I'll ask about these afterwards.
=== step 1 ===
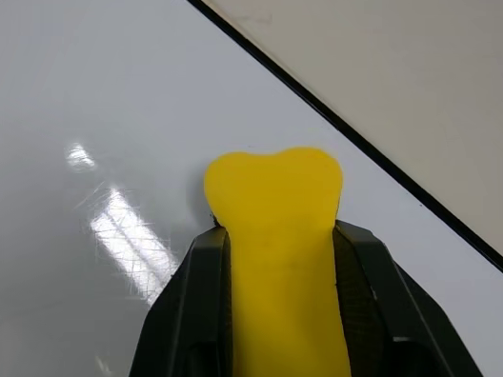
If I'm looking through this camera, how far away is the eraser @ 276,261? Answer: 91 mm.
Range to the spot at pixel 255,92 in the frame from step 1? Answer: 130 mm.
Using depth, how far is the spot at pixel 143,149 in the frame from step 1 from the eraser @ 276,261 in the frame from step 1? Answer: 59 mm.
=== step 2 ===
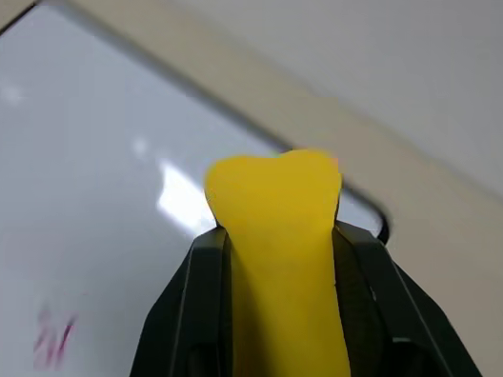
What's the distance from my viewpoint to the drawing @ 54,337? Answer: 177 mm.
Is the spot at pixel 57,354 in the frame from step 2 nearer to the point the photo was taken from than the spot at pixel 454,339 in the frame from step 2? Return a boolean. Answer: False
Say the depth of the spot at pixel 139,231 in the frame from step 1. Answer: 112 mm.
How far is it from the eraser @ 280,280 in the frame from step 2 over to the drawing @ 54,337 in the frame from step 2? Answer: 145 mm.
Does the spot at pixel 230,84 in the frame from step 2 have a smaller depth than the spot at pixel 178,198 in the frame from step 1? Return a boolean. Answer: False
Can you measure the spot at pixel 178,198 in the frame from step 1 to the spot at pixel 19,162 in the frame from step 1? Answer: 52 mm.
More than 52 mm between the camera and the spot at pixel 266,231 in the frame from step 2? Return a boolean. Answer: True
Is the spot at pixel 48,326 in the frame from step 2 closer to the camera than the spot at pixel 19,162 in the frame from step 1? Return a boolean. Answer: False
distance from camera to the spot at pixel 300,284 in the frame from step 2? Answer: 88 mm.
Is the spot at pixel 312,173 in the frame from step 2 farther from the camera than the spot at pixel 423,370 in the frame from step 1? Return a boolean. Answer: True
